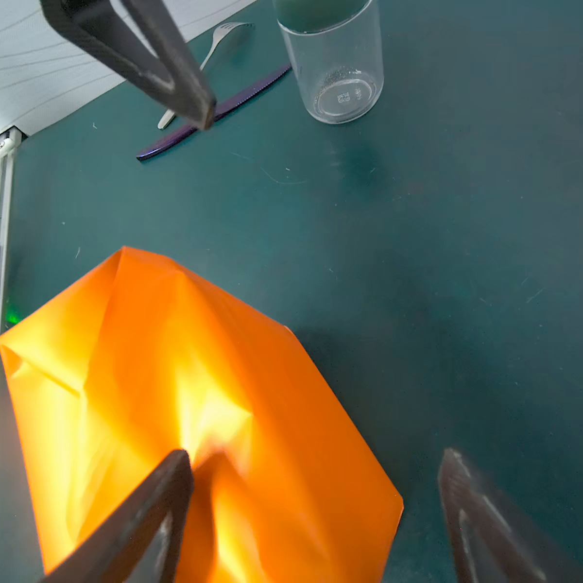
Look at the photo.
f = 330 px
To grasp the purple knife, the jaws have to slide left.
The horizontal and vertical correction to target the wrapping paper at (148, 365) is 5.3 centimeters left and 1.7 centimeters up.
With respect to the gripper tips, the lateral displacement of the green lid is 0.8 centimeters left.
Looking down the gripper's axis, the fingertips are behind the wrapping paper by 2.4 centimeters.
